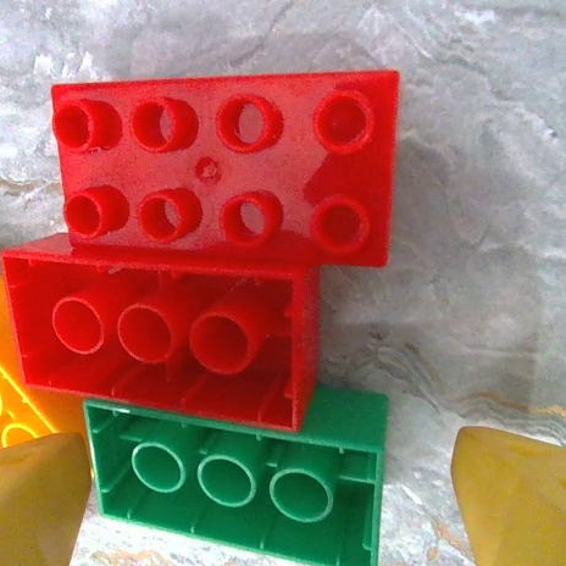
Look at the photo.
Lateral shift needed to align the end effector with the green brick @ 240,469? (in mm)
7 millimetres to the left
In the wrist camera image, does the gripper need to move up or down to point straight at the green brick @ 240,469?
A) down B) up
A)
